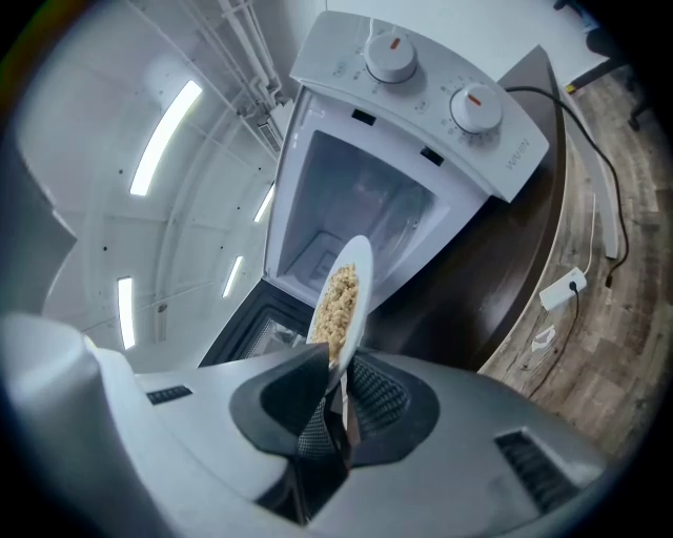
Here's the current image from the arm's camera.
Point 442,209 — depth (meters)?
0.17 m
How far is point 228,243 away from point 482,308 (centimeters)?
460 cm
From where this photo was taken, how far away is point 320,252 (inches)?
18 in
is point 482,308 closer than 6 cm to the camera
no
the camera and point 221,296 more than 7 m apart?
no
